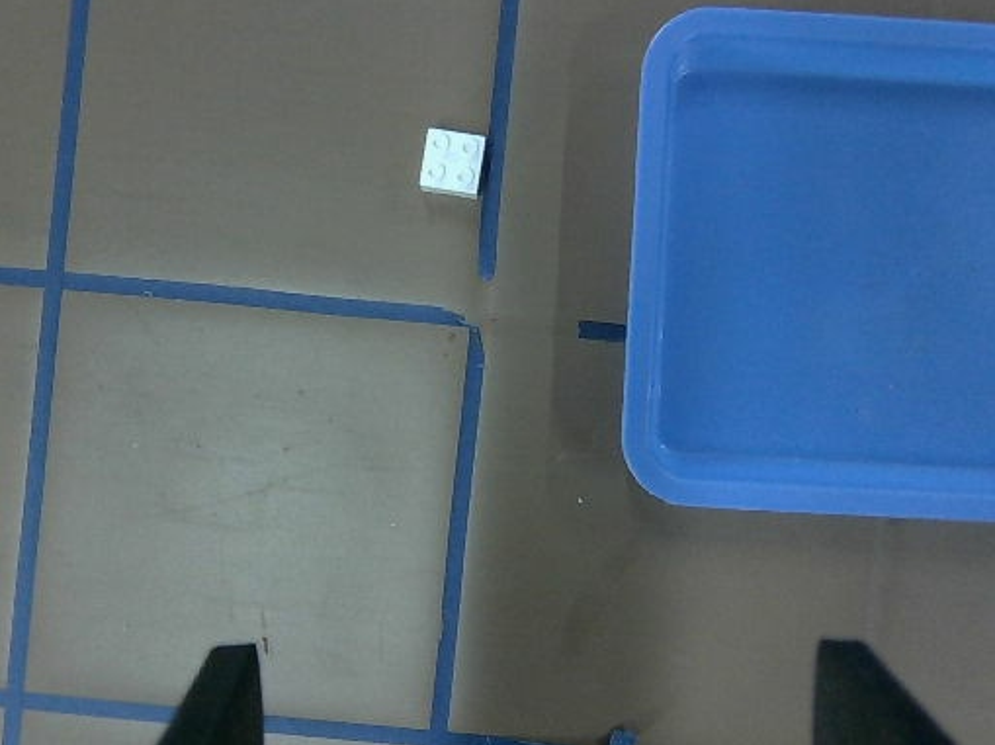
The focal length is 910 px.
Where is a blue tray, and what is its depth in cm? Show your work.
Position in the image: (861, 311)
Edges: (855, 514), (881, 18)
Size in the image = √((881 - 855)² + (514 - 18)²) = 497 px
Real size ≈ 26.3 cm
Distance from the camera = focal length × real size / size in the image = 910 × 26.3 / 497 = 48.2 cm
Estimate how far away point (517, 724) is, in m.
0.514
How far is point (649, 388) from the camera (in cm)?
48.6
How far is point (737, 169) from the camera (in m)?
0.512
